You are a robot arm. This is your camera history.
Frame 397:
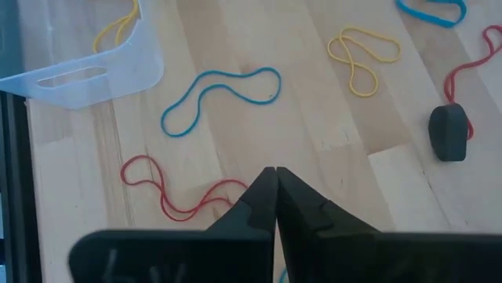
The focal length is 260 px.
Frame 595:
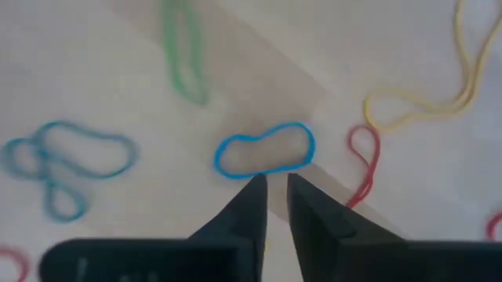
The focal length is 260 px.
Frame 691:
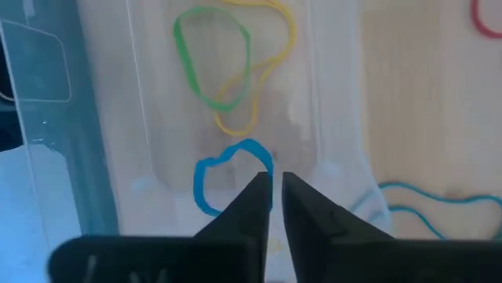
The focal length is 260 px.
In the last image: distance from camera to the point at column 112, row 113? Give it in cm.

Approximately 17.7 cm.

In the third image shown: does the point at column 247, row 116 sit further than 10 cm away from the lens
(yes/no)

yes

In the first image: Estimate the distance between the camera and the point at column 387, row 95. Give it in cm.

It's 26.0 cm away.

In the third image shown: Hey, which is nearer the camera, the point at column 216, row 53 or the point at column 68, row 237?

That would be the point at column 216, row 53.

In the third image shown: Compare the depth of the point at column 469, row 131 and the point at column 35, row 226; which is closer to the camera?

The point at column 469, row 131, by the look of it.

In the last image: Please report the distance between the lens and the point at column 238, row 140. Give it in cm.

The camera is 17.2 cm from the point at column 238, row 140.

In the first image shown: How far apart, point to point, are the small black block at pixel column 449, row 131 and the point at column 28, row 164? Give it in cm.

Straight line: 40.8 cm.

